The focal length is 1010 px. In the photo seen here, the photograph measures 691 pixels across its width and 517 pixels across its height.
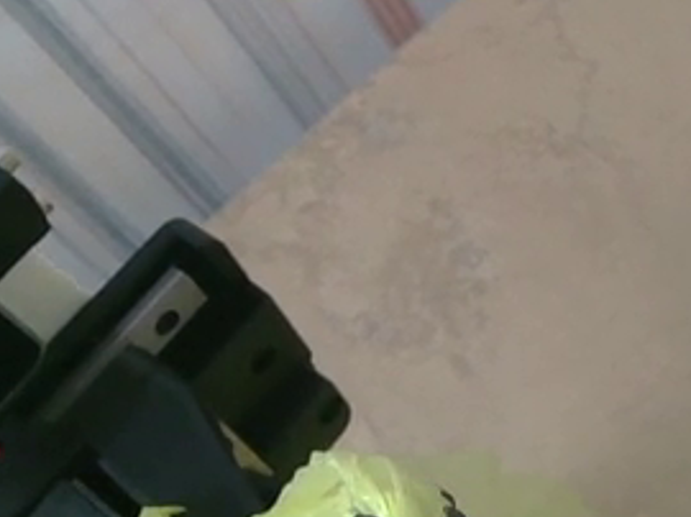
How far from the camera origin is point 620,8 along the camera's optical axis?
2.273ft

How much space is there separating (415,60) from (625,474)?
15.48 inches

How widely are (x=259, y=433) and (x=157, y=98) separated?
1.963 feet

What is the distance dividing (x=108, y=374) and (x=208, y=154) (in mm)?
659

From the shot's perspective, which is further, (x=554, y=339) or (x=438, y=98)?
(x=438, y=98)

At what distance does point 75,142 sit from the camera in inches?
30.85

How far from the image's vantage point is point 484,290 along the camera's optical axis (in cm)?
60.5

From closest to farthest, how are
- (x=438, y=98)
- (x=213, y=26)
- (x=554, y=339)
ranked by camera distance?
(x=554, y=339) → (x=438, y=98) → (x=213, y=26)

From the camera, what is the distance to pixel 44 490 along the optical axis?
0.188 m

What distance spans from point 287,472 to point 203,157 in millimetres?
627

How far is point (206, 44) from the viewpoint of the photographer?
79.5 centimetres

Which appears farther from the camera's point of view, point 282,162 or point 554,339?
point 282,162

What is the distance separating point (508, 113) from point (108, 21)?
303 mm

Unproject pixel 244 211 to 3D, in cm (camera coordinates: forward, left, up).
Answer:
(76.8, 7.6, 3.6)

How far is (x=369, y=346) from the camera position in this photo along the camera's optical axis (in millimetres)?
625

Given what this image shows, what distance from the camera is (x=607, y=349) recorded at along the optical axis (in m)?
0.538

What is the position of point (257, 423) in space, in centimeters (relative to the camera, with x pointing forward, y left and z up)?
(23.6, 2.0, -3.8)

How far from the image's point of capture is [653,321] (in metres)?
0.534

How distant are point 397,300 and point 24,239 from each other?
1.581 feet

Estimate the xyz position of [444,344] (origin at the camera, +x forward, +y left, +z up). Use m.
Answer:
(0.597, -0.059, -0.050)

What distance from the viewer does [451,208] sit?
66.1 cm

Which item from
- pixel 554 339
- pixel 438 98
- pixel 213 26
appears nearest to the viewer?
pixel 554 339

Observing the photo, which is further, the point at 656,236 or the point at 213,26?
the point at 213,26
